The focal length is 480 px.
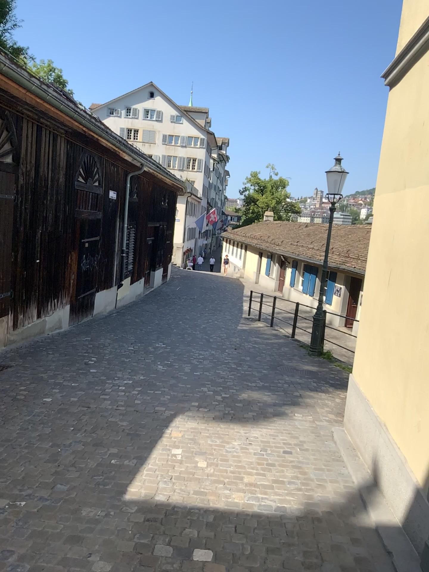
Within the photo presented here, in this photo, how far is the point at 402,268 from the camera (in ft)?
11.5

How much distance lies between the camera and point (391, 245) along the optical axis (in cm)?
387

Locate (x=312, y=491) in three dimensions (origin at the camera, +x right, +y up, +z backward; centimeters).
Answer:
(70, -149, -343)

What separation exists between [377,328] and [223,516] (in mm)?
1962

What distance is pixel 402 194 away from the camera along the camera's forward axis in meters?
3.85

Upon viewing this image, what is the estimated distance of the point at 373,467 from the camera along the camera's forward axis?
361 centimetres

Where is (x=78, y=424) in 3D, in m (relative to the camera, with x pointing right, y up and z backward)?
(-1.28, -1.30, -4.45)

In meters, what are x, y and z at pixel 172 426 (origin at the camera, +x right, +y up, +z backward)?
(-0.41, -1.36, -4.55)

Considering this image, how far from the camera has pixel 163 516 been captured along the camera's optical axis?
2918mm

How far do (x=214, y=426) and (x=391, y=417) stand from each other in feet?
5.92

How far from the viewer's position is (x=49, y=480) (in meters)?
3.30

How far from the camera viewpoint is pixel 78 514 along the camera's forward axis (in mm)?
2863

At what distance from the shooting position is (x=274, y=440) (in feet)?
14.4

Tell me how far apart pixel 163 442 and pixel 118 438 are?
0.40m

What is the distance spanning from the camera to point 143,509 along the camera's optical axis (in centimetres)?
298

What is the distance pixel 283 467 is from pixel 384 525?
101cm
